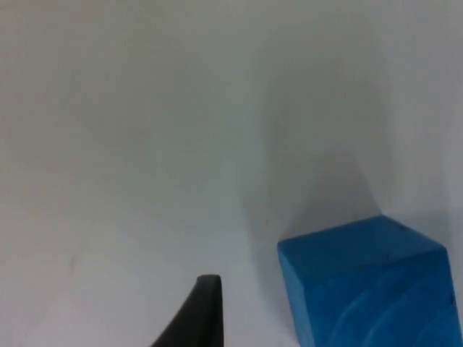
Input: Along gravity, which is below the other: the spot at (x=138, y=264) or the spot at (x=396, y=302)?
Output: The spot at (x=138, y=264).
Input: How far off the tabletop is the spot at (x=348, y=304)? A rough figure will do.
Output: Around 52 mm.
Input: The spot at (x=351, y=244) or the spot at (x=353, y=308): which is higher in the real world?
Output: The spot at (x=353, y=308).
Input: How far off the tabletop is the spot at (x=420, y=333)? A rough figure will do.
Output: Around 53 mm.
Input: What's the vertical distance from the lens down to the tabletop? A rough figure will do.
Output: Around 196 mm.
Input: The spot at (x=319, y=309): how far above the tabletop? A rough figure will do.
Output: Around 52 mm.
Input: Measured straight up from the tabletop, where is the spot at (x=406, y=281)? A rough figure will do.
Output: Around 53 mm.
